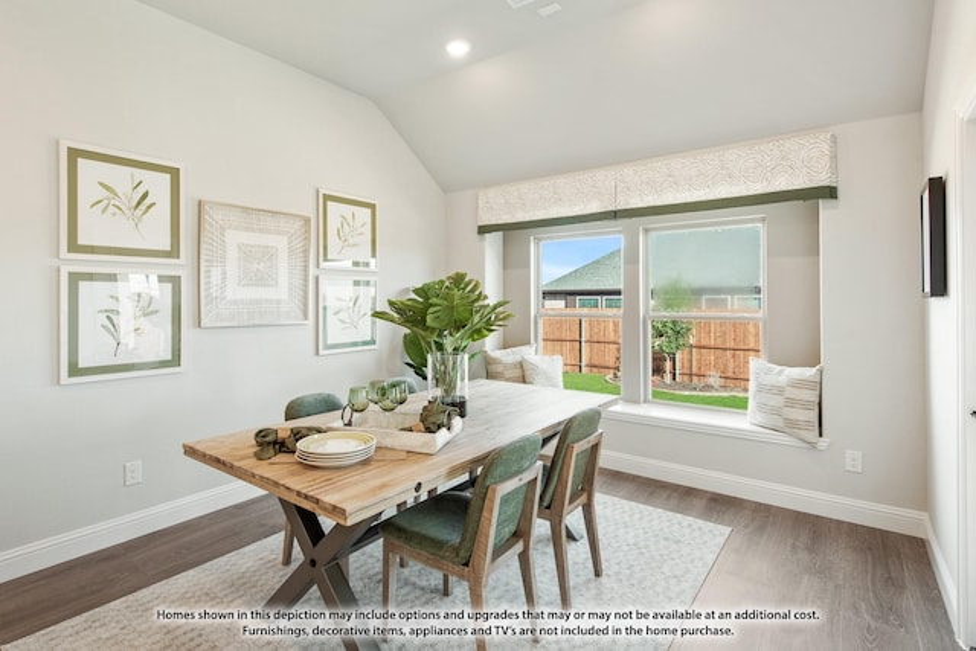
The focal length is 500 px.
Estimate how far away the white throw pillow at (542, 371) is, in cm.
431.6
